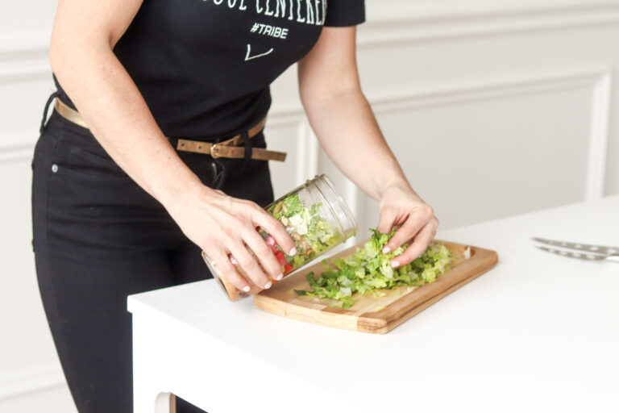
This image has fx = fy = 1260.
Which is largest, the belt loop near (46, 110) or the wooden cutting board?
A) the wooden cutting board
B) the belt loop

A

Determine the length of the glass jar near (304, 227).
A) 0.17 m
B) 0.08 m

A

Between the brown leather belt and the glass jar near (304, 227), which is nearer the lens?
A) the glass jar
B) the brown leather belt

A

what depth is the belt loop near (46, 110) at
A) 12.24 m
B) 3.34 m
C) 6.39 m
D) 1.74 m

D

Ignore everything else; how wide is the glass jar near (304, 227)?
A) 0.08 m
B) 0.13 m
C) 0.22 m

A

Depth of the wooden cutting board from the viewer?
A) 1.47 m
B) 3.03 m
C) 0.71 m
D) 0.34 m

A

